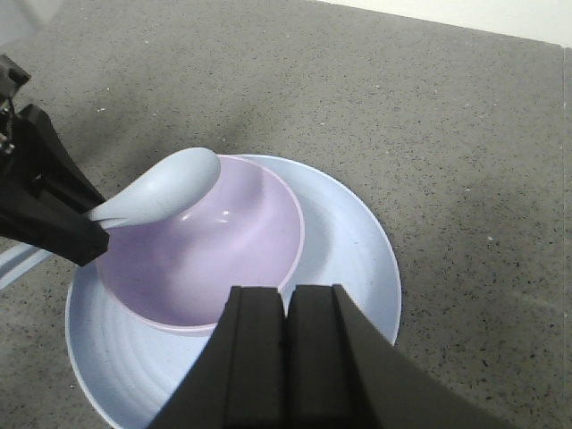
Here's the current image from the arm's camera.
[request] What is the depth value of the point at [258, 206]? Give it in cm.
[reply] approximately 33.8 cm
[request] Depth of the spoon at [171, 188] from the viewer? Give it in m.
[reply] approximately 0.245 m
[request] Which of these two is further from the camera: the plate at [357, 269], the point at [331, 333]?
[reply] the plate at [357, 269]
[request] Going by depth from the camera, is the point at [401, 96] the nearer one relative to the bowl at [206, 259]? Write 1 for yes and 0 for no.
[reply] 0
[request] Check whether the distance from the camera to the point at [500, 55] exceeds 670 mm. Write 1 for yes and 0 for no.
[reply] 0
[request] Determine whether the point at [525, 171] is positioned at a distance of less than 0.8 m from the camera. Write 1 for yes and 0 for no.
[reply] 1
